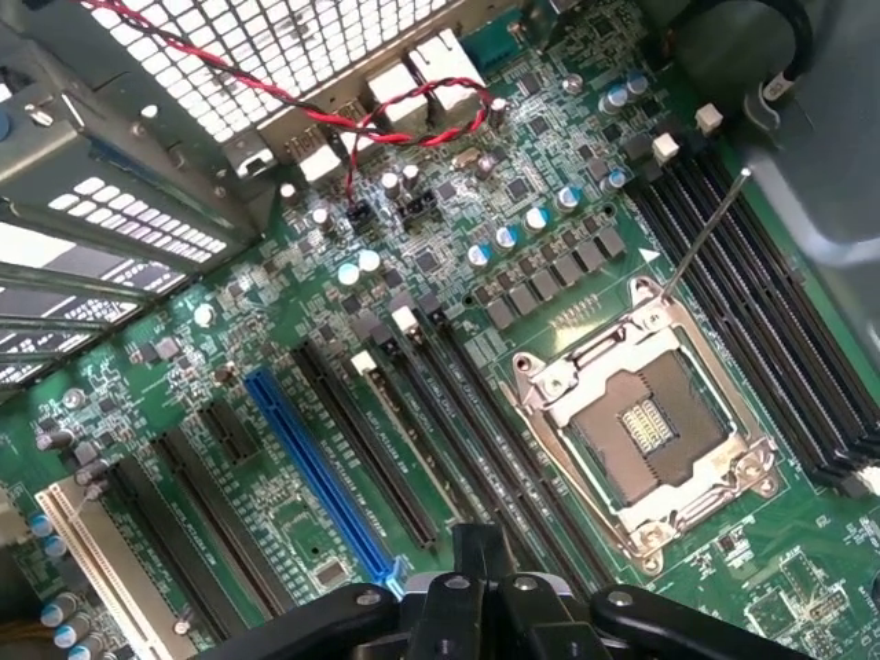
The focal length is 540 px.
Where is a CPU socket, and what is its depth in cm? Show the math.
Pixel: (640, 415)
Edges: (590, 339), (705, 518)
Apparent span = sqrt((705 - 590)**2 + (518 - 339)**2) = 213 px
Real span ~ 8.4 cm
Distance = focal length * real span / apparent span = 540 * 8.4 / 213 = 21.3 cm
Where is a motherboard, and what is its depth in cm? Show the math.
Pixel: (450, 349)
Edges: (123, 329), (847, 329)
Apparent span = 847 - 123 = 724 px
Real span ~ 28.9 cm
Distance = focal length * real span / apparent span = 540 * 28.9 / 724 = 21.6 cm
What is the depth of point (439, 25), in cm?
18.3
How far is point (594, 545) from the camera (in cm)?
21.3
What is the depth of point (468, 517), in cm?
21.0
